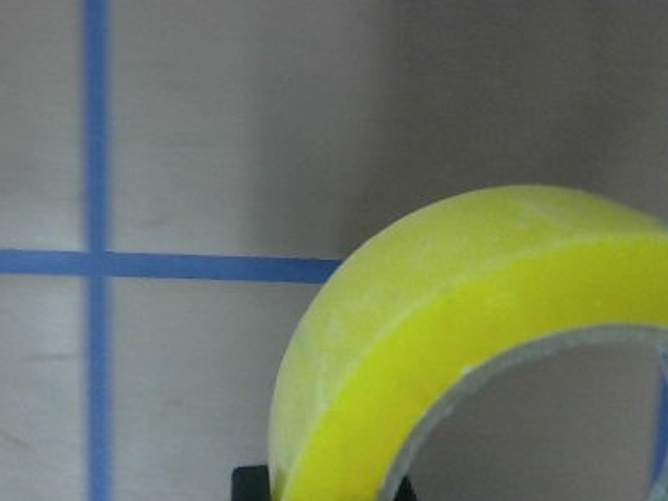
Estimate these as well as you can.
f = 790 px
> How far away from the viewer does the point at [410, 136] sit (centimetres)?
approximately 32.0 centimetres
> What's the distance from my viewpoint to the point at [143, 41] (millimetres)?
approximately 302 millimetres
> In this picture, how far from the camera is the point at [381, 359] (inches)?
approximately 5.1 inches
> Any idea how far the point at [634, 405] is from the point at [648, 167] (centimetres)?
approximately 10.1 centimetres
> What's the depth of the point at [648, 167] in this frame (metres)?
approximately 0.332 metres
